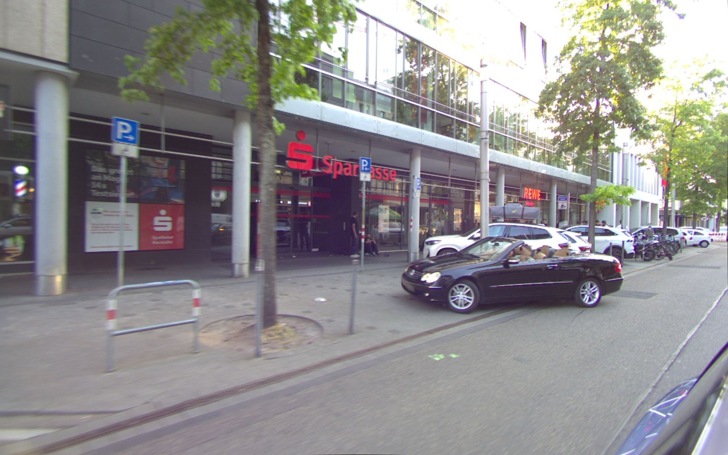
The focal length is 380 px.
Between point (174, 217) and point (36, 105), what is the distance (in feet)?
15.3

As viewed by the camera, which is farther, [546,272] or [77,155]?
[77,155]

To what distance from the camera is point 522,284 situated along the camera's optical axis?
277 inches

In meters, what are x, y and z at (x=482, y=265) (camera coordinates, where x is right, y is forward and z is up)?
(2.23, 6.84, -0.73)

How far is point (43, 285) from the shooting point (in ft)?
21.9

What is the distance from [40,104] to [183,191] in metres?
4.57

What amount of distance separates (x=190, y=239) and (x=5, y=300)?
5.09 m

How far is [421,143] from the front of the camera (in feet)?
43.7

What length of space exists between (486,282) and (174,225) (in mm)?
8747

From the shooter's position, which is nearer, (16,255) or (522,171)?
(16,255)

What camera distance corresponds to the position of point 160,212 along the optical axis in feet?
35.1

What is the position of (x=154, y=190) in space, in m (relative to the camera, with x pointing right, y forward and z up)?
(-5.74, 10.57, 0.87)

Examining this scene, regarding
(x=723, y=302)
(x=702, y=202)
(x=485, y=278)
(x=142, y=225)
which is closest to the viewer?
(x=485, y=278)

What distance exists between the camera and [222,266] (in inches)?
430

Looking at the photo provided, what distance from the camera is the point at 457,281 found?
6.89 metres

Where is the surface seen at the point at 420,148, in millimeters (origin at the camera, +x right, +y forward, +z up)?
(2235, 13744, 2623)

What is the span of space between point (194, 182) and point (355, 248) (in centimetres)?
638

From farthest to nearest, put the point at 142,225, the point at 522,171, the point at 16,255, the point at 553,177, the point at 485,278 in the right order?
the point at 553,177 > the point at 522,171 > the point at 142,225 > the point at 16,255 > the point at 485,278

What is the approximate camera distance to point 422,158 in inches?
614

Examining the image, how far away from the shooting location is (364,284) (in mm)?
8832

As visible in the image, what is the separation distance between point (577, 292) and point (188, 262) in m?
10.1

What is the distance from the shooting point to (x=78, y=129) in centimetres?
935

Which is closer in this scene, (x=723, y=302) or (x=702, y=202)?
(x=723, y=302)
